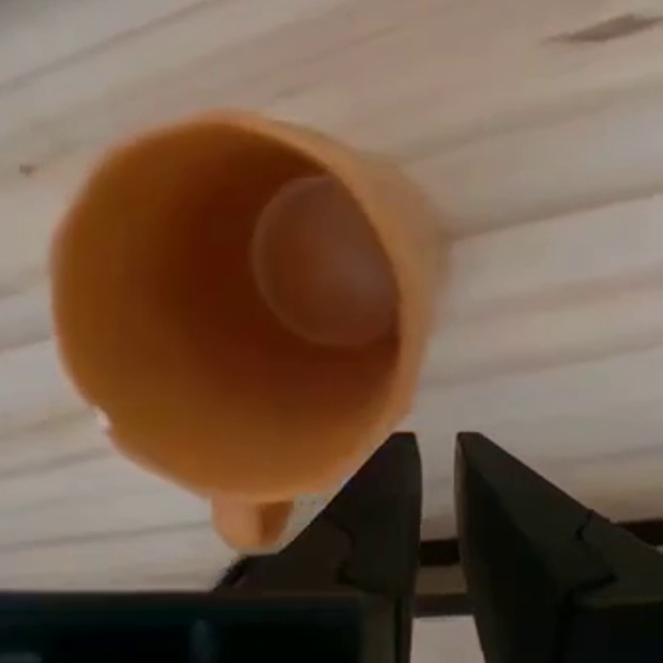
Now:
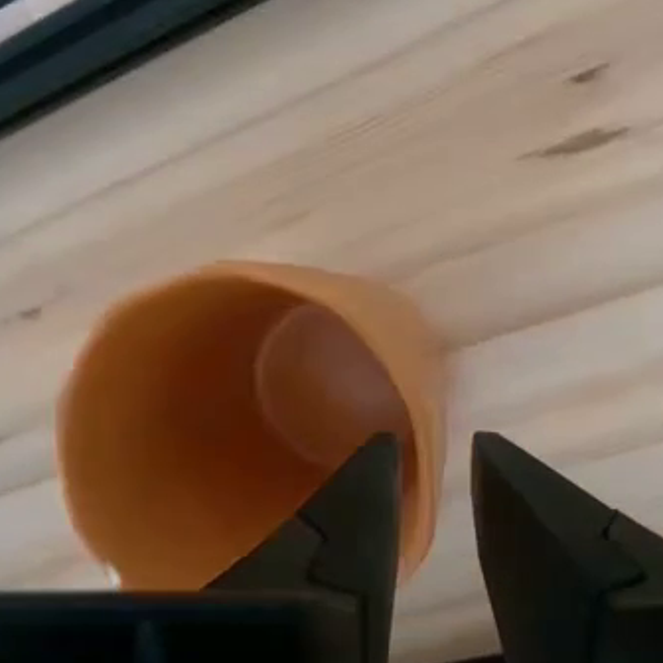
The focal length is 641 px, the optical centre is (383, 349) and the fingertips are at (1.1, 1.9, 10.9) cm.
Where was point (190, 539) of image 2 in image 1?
[185, 403]
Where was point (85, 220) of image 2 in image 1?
[90, 71]
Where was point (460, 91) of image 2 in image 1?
out of view
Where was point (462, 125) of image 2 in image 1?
out of view
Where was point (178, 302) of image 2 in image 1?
[180, 152]
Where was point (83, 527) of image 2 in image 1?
[79, 386]
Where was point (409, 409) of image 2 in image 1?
[403, 296]
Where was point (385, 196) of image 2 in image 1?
[403, 70]
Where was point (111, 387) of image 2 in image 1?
[108, 236]
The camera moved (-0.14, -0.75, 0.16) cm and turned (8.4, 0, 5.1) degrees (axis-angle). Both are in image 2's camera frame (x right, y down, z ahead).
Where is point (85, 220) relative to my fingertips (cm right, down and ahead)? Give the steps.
Match in image 1: (90, 71)
Lens distortion: small, but there's too little parallax to triangulate reliably
Estimated depth ≈ 24.8 cm
Right of the camera = (x - centre x) × depth / focal length = (85 - 383) × 24.8 / 641 = -11.5 cm
Down from the camera = (y - centre y) × depth / focal length = (220 - 349) × 24.8 / 641 = -5.0 cm
From the fingertips = (right, down, depth) - fingertips = (-11.5, -5.0, 24.8) - (1.1, 1.9, 10.9) = (-12.6, -6.9, 13.9) cm
Between the fingers? no
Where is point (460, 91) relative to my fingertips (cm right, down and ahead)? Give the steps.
Match in image 1: out of view, so can't triangulate
Estimated depth ≈ 20.9 cm
Right of the camera = (x - centre x) × depth / focal length = (460 - 383) × 20.9 / 641 = 2.5 cm
Down from the camera = (y - centre y) × depth / focal length = (91 - 349) × 20.9 / 641 = -8.4 cm
From the fingertips = (right, down, depth) - fingertips = (2.5, -8.4, 20.9) - (1.1, 1.9, 10.9) = (1.4, -10.3, 10.0) cm
Between the fingers? no
